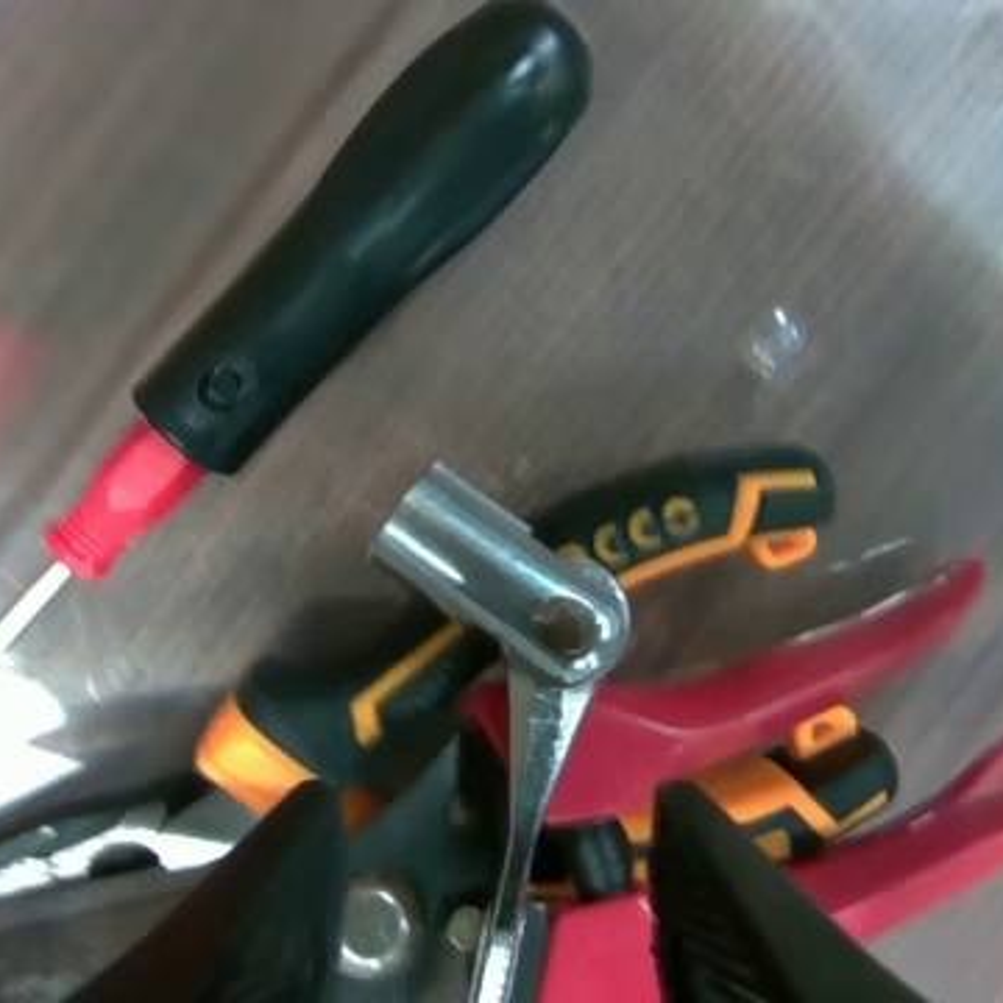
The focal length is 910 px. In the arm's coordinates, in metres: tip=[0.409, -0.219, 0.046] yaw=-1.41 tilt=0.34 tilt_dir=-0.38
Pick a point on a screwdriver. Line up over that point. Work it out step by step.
Screwdriver: pixel (469, 121)
Where the gripper would land: (462, 723)
Error right in the picture ≈ 0.002 m
Error up in the picture ≈ 0.079 m
Picture right, in the arm's axes = (cos(yaw), sin(yaw)) = (cos(-1.41), sin(-1.41)) = (0.160, -0.987)
Picture up, in the arm's axes = (-sin(yaw), cos(yaw)) = (0.987, 0.160)
Move = error right × picture right + error up × picture up = 0.002 × (0.160, -0.987) + 0.079 × (0.987, 0.160) = (0.078, 0.011) m
Target = tip + move = (0.409, -0.219) + (0.078, 0.011) = (0.487, -0.208) m
Length of the move = √(0.078² + 0.011²) = 0.079 m
Already lined up (within 0.02 m)? 0.079 ≥ 0.02, so no
